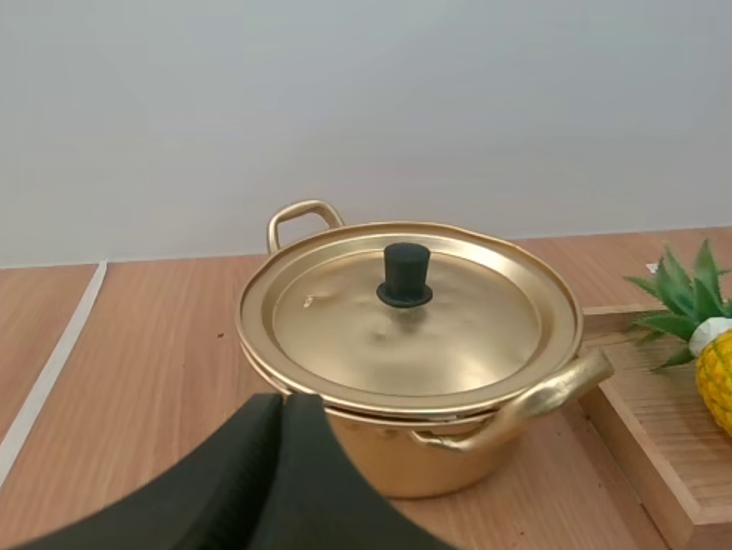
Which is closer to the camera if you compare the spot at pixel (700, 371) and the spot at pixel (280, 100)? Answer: That would be the spot at pixel (700, 371).
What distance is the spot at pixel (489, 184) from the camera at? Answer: It's roughly 49.4 cm from the lens.
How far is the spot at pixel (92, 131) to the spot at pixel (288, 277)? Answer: Best guess: 22.5 cm.
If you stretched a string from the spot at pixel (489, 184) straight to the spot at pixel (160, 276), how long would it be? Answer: Just about 28.5 cm.
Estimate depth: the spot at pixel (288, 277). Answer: Roughly 32.2 cm.
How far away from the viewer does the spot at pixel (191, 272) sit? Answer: Approximately 47.2 cm.
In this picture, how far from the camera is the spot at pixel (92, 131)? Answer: The camera is 42.9 cm from the spot at pixel (92, 131).
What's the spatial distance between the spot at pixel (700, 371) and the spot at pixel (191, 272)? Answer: About 36.4 cm, straight-line.
